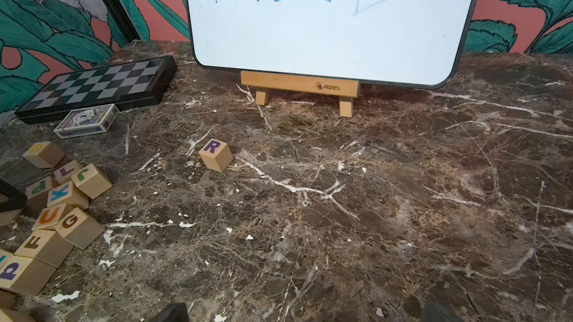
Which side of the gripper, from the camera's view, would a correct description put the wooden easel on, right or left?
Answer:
Left
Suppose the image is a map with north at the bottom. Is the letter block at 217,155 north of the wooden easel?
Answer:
Yes
